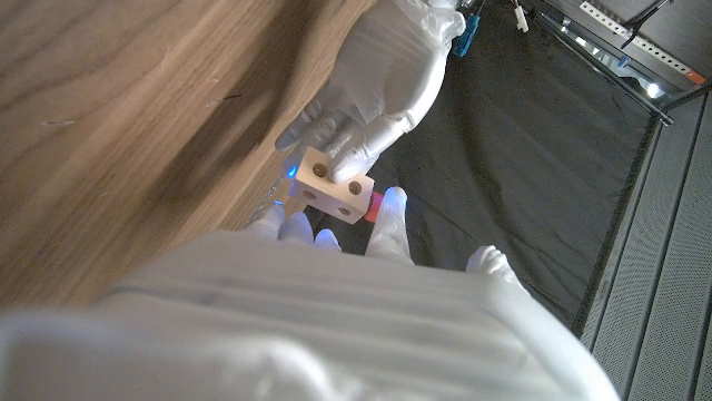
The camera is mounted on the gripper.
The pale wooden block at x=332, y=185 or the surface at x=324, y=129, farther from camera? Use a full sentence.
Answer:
Ranking the pale wooden block at x=332, y=185 and the surface at x=324, y=129 by depth, the farther comes out as the surface at x=324, y=129.
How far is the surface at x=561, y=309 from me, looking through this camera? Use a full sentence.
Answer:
The surface at x=561, y=309 appears at a camera distance of 28.3 inches.
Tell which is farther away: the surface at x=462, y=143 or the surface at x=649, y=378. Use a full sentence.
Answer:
From the camera's viewpoint, the farther of the surface at x=462, y=143 and the surface at x=649, y=378 is the surface at x=649, y=378.
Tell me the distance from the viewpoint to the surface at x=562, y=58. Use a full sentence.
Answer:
The z-distance from the camera to the surface at x=562, y=58 is 34.5 inches.
